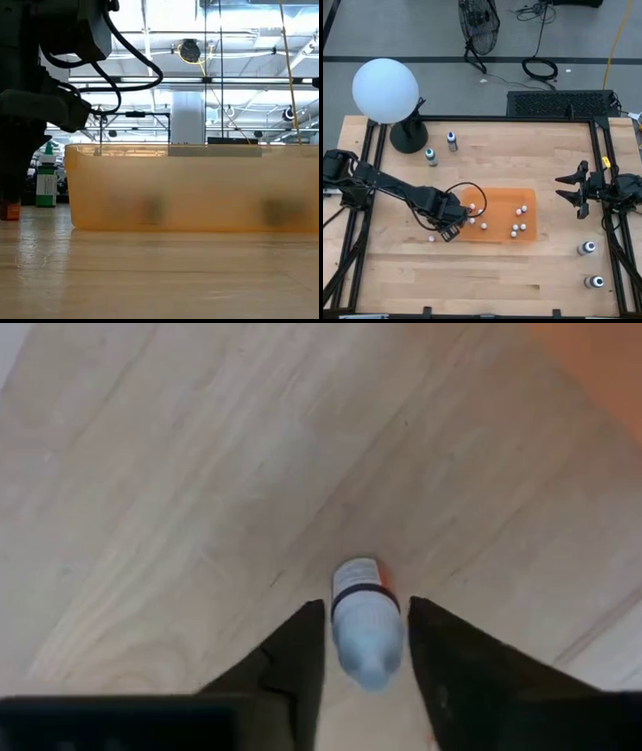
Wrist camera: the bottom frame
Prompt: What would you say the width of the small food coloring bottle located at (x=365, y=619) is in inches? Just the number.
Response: 0.7

